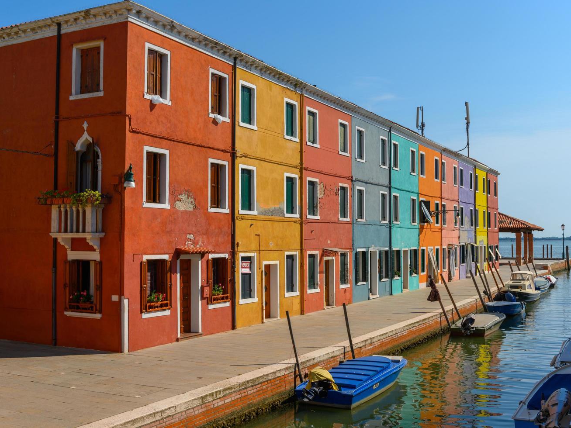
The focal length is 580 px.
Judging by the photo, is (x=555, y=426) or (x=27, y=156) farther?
(x=27, y=156)

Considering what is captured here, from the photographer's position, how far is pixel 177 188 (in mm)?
16339

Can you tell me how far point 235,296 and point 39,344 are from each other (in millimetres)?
5849

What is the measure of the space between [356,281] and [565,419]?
1674 cm

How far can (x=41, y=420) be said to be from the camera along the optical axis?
29.9 feet

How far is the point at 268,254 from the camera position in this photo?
66.7 ft

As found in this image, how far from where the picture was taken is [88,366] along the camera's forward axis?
12939 millimetres

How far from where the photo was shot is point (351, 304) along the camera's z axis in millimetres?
25804

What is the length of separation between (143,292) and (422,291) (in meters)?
21.2

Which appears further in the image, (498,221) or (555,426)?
(498,221)

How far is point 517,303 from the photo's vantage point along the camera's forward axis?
95.7ft

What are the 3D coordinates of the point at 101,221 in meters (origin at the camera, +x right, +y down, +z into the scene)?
(-4.71, 0.20, 14.85)

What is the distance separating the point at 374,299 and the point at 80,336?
16.1 metres

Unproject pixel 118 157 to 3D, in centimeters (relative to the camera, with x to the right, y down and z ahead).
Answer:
(-424, -145, 1477)

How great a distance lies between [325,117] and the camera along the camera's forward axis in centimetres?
2479

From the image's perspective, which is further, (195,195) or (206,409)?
(195,195)

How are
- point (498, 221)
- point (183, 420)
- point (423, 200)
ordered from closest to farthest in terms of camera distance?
point (183, 420) < point (423, 200) < point (498, 221)

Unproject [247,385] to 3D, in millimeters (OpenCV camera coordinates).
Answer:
(-770, 3441, 11663)

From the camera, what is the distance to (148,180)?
15596 millimetres

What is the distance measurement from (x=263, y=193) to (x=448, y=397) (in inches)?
360

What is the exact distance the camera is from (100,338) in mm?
14662

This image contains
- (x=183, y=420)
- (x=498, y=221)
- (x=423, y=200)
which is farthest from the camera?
(x=498, y=221)

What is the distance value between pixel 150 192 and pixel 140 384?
231 inches
